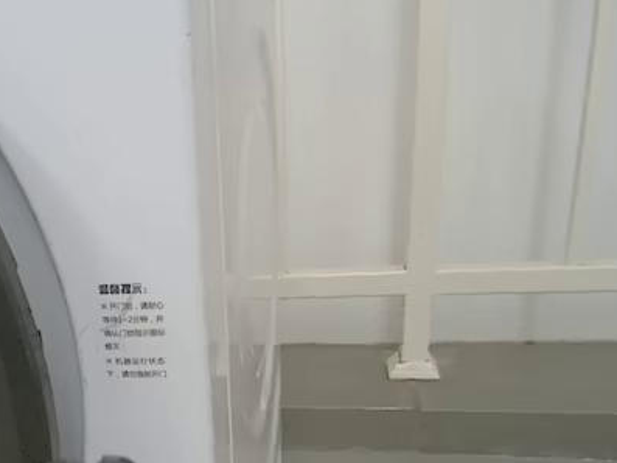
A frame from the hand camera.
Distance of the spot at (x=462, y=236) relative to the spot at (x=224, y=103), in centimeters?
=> Approx. 105.8 centimeters
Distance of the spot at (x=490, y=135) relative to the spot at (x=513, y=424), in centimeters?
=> Approx. 45.2 centimeters
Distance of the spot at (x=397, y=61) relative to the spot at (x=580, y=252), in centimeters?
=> Approx. 41.0 centimeters
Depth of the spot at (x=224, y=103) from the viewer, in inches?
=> Approx. 15.2 inches
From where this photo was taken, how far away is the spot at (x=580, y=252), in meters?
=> Approx. 1.367 meters
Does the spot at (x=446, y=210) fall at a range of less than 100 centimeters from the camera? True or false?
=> False
